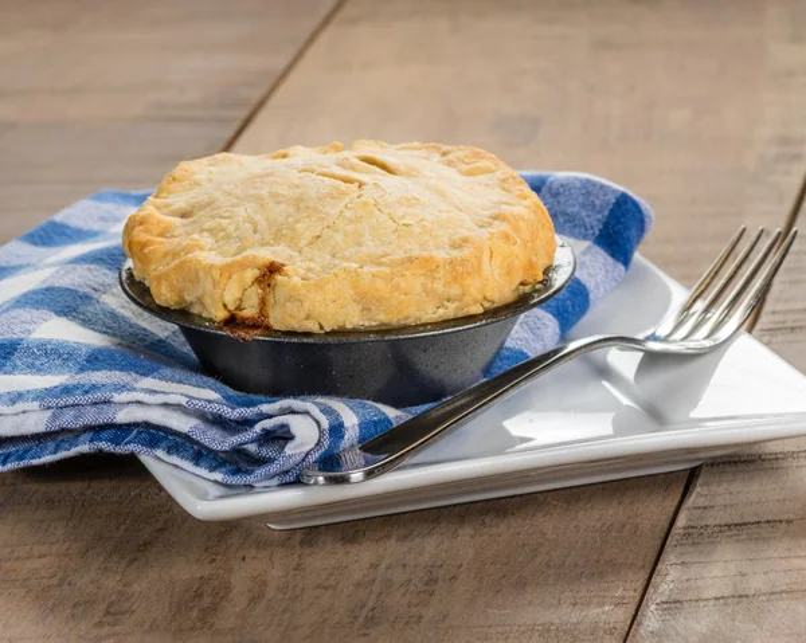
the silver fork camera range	58.6 cm
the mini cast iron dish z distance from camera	51.5 cm
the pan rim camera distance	50.4 cm
